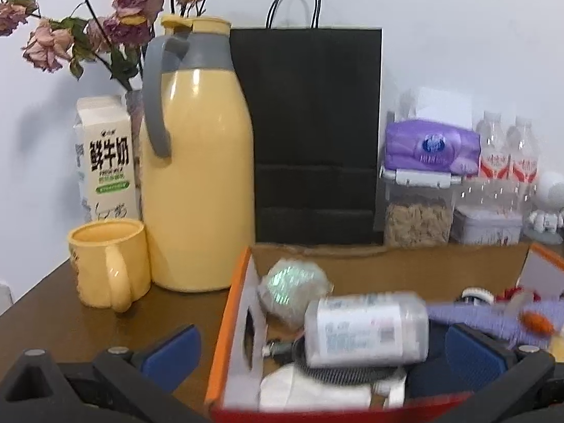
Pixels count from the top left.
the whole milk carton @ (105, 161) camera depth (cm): 44.8
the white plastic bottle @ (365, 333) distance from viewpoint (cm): 24.0
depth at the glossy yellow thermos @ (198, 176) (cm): 38.7
